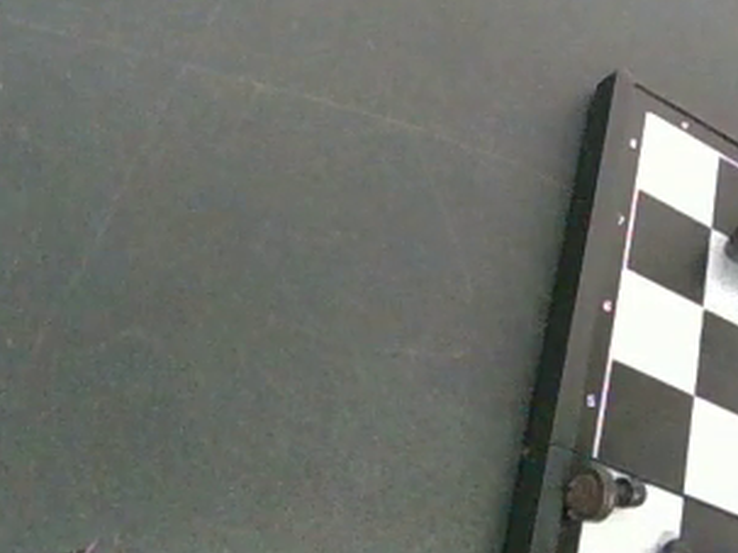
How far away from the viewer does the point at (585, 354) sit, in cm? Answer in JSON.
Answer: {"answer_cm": 27.5}
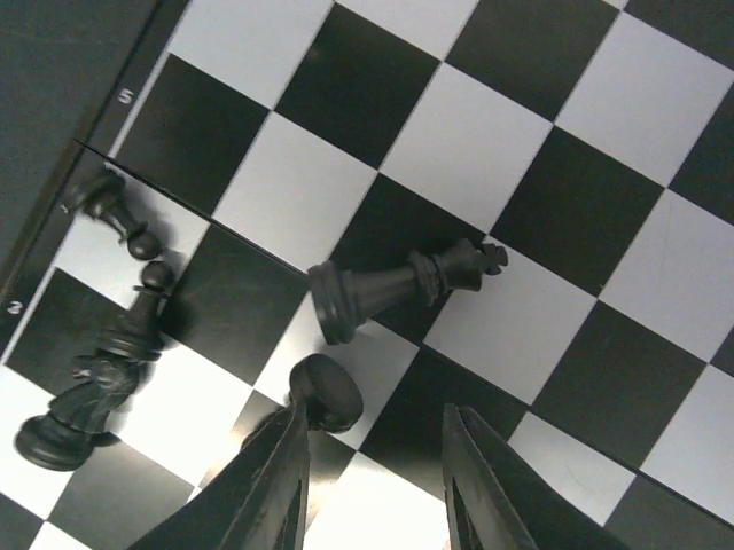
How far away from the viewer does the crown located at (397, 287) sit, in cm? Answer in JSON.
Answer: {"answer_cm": 10.1}
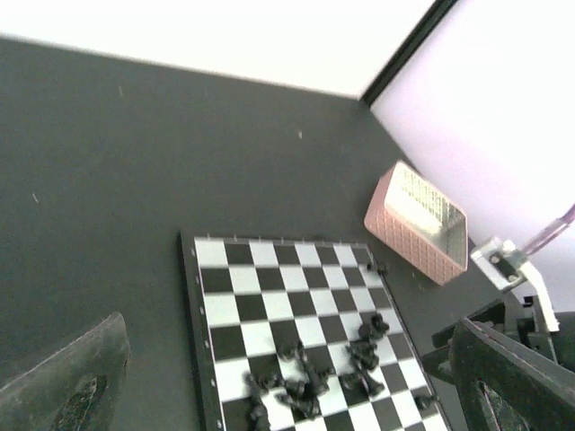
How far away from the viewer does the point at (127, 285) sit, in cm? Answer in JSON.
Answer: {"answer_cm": 32.4}
